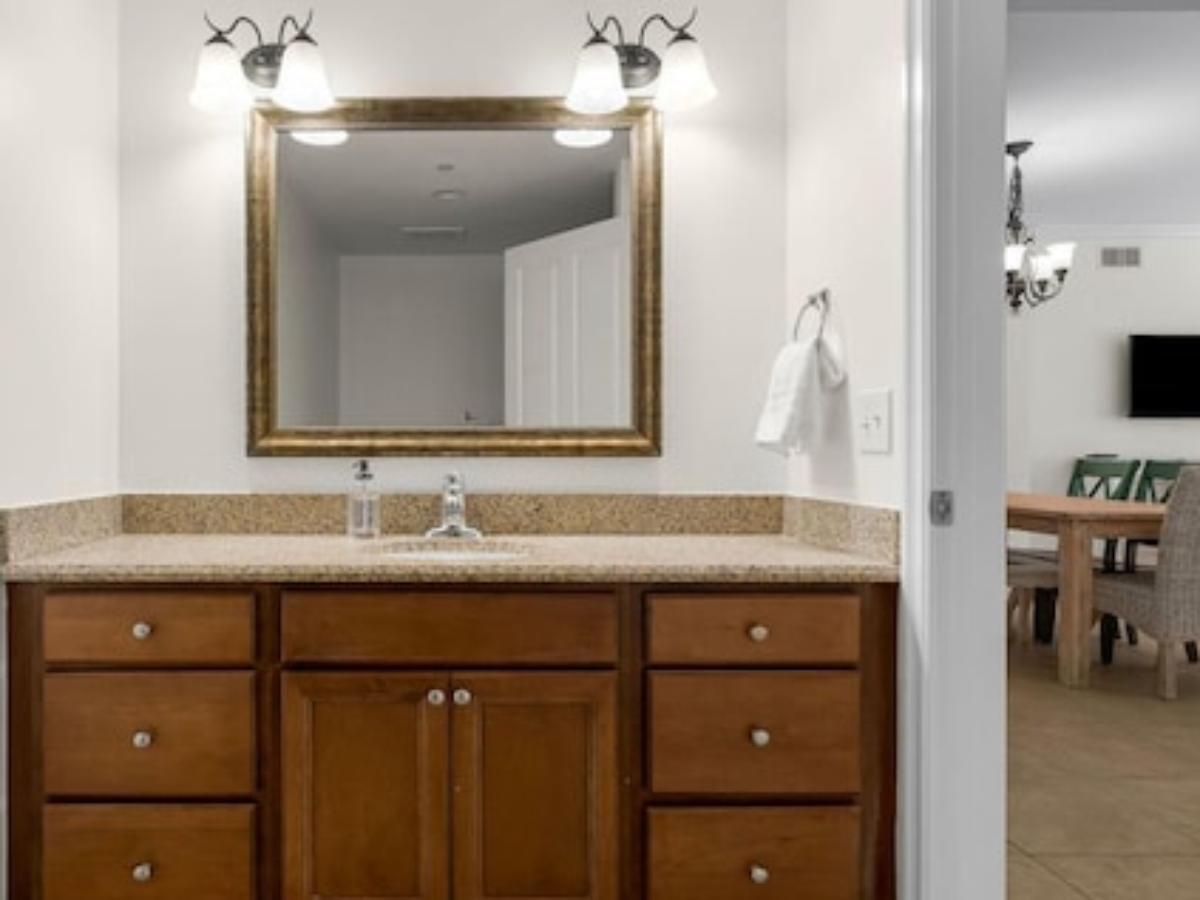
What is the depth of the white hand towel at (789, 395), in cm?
227.0
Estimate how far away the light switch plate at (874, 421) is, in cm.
203.5
